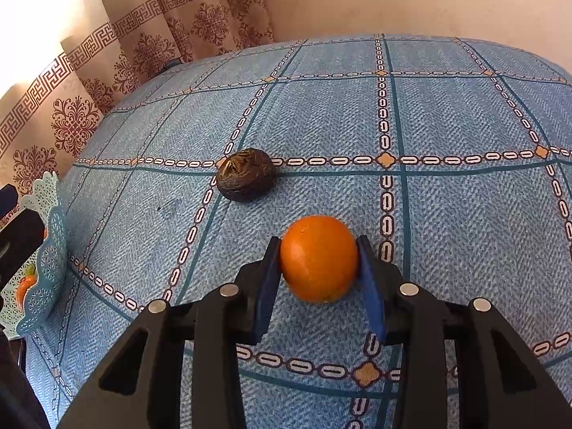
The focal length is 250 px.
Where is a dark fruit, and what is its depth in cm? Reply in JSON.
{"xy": [246, 175], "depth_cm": 15.1}
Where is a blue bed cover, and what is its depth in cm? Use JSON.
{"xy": [461, 219], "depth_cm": 12.4}
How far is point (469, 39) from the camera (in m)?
0.30
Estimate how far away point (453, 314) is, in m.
0.07
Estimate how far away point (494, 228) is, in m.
0.11
